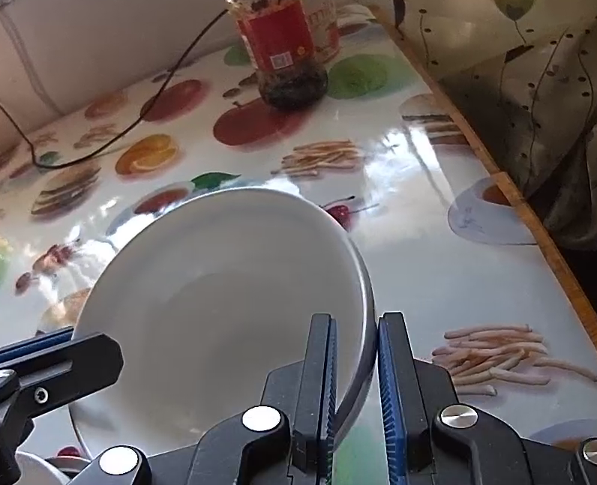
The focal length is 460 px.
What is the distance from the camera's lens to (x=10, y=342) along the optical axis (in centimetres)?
31.7

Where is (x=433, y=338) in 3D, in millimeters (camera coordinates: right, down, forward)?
(66, 48, 217)

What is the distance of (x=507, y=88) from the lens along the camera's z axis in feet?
1.392

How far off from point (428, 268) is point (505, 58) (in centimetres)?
30.4

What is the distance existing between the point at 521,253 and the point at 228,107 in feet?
1.077

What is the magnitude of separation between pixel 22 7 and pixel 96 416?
0.613 m

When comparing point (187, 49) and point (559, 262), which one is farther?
point (187, 49)

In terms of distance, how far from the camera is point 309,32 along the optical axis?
0.373 meters

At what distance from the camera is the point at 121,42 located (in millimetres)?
560

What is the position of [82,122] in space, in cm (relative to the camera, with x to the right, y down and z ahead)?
(-29.9, -15.7, 56.8)

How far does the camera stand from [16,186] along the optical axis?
1.666 feet

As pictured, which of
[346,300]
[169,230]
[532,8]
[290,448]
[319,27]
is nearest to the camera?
[290,448]

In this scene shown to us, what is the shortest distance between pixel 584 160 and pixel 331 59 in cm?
28.5

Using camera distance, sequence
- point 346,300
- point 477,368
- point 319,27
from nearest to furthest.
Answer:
1. point 346,300
2. point 477,368
3. point 319,27

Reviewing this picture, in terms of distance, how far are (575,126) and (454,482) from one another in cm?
42.9

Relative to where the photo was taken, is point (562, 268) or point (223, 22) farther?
point (223, 22)

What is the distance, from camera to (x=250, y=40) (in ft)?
1.190

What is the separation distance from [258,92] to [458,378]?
0.358 m

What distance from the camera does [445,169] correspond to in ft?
0.956

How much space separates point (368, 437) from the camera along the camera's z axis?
7.69 inches

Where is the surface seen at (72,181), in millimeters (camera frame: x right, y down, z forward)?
(-248, -62, 457)

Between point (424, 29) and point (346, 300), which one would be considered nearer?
point (346, 300)

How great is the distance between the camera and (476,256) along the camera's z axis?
23.8 cm
